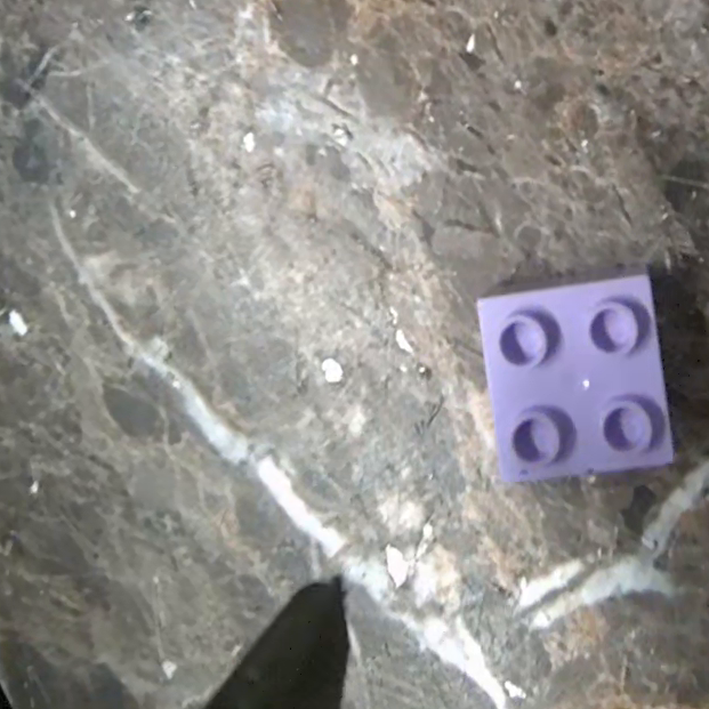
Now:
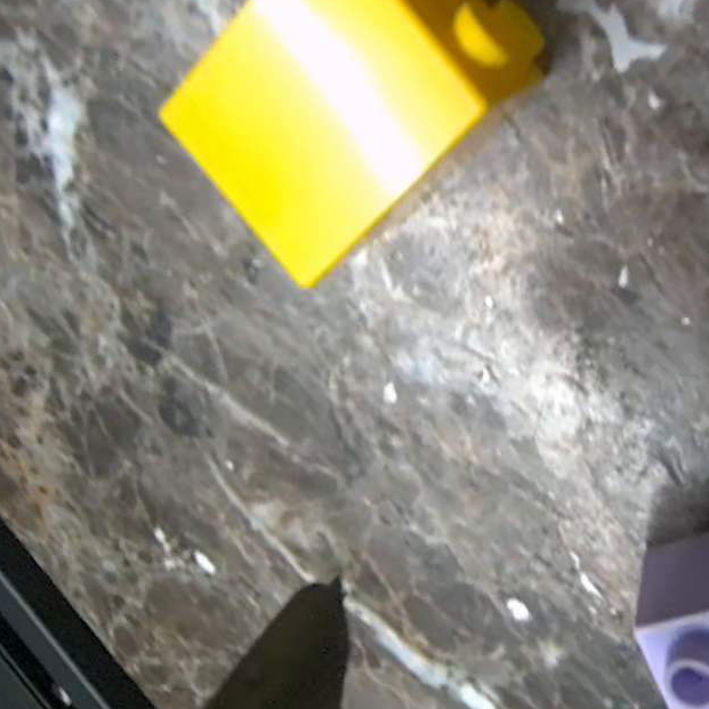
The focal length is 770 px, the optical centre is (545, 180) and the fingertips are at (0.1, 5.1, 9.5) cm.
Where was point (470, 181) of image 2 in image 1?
out of view
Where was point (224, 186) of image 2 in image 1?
out of view
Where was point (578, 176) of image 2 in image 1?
out of view
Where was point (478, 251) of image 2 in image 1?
[352, 13]
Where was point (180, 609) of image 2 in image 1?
out of view
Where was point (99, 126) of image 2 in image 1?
out of view
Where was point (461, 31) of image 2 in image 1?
out of view
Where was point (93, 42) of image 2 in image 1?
out of view
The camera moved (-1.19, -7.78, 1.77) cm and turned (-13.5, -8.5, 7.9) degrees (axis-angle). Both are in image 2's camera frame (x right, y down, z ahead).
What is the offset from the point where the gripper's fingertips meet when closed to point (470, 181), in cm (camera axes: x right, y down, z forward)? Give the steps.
Match in image 1: out of view, so can't triangulate
Depth ≈ 13.5 cm
Right of the camera = (x - centre x) × depth / focal length = (470 - 545) × 13.5 / 770 = -1.3 cm
Down from the camera = (y - centre y) × depth / focal length = (181 - 180) × 13.5 / 770 = 0.0 cm
From the fingertips = (right, down, depth) - fingertips = (-1.3, 0.0, 13.5) - (0.1, 5.1, 9.5) = (-1.4, -5.1, 4.0) cm
Would the fingertips close on that exact spot? no
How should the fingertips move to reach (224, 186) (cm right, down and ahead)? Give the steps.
Match in image 1: out of view, so can't triangulate
Depth ≈ 11.0 cm
Right of the camera = (x - centre x) × depth / focal length = (224 - 545) × 11.0 / 770 = -4.6 cm
Down from the camera = (y - centre y) × depth / focal length = (186 - 180) × 11.0 / 770 = 0.1 cm
From the fingertips = (right, down, depth) - fingertips = (-4.6, 0.1, 11.0) - (0.1, 5.1, 9.5) = (-4.7, -5.0, 1.5) cm
Would the fingertips close on that exact spot? no
